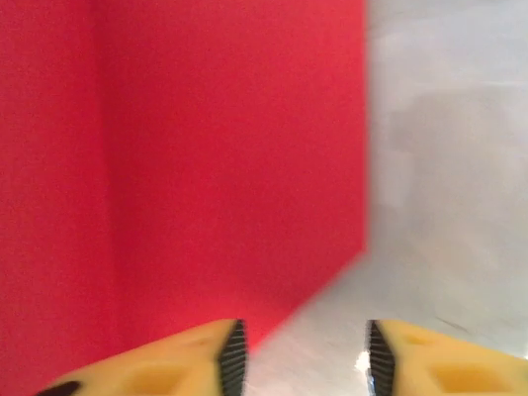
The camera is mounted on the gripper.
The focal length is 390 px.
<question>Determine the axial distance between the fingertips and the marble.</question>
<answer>About 3.1 cm</answer>
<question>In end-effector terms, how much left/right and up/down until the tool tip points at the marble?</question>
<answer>4.6 cm right; 6.2 cm up</answer>
